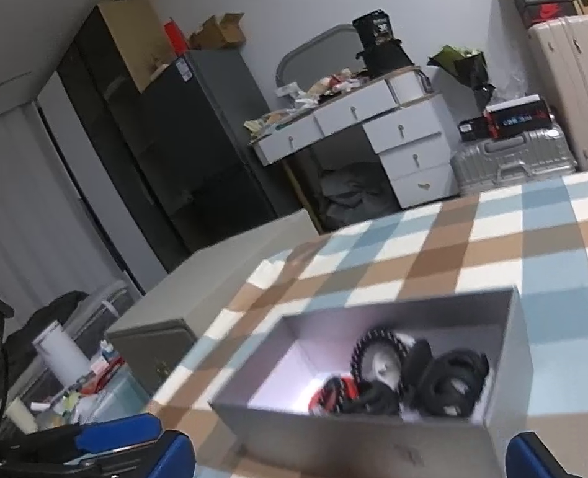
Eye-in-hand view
how far apart the surface at [230, 211] and the surface at [259, 72]
In metres, please. Digits only.
0.93

Which is the closer of the two, the surface at [248, 323] or the surface at [272, 444]?
surface at [272, 444]

Tell me: the surface at [531, 217] or the surface at [230, 211], which is nearer the camera?
surface at [531, 217]

Compared with the surface at [47, 203], is the surface at [259, 72] farther from the camera? Yes or no?
No.

Checking: how far is the surface at [213, 136] from my camera right now in metres? Digits only.
2.09

how far between the surface at [248, 323] and the surface at [531, 217]
In metres, please. Digits only.
0.38

